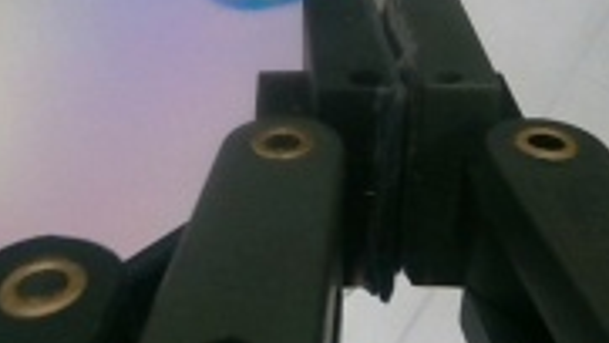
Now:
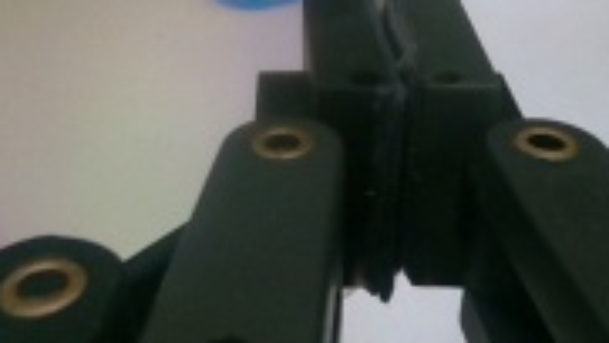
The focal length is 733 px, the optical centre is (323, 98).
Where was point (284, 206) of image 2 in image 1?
on the gripper
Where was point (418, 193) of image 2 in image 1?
on the gripper
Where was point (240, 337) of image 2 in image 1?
on the gripper
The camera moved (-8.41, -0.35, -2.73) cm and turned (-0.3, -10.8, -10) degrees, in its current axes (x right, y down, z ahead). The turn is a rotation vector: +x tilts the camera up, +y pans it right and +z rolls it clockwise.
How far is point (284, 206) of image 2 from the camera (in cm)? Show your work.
In image 1: it moves with the camera, so can't triangulate
Depth by eye ≈ 7.0 cm
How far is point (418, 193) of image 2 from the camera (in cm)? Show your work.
In image 1: it moves with the camera, so can't triangulate
Depth by eye ≈ 9.1 cm
